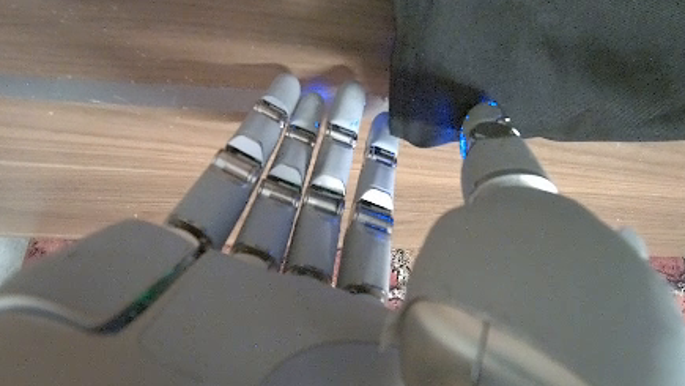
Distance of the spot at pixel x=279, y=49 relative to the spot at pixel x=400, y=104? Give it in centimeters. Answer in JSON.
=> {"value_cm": 6.1}
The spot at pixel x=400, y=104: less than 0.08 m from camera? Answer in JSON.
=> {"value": false}
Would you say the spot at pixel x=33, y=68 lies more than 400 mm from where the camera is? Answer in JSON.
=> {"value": false}
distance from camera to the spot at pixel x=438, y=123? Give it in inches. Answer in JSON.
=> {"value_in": 5.9}
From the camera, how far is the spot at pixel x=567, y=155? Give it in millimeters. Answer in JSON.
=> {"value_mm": 239}
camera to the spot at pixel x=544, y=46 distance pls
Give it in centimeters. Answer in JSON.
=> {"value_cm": 14.1}
